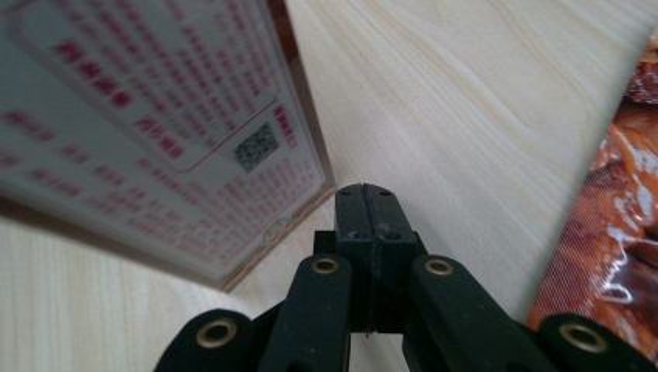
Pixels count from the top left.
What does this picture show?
A closed black gripper is over a pale wood-grain surface, between a white panel with red printing and a glossy item with a reddish-brown food picture.
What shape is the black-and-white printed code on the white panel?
Square
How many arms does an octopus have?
Eight
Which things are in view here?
Black gripper, white box-like item with red print, reddish-brown food package, wood-grain surface
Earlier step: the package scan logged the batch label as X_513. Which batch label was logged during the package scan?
The batch label logged was X_513.
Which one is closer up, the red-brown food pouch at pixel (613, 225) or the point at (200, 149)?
point at (200, 149)
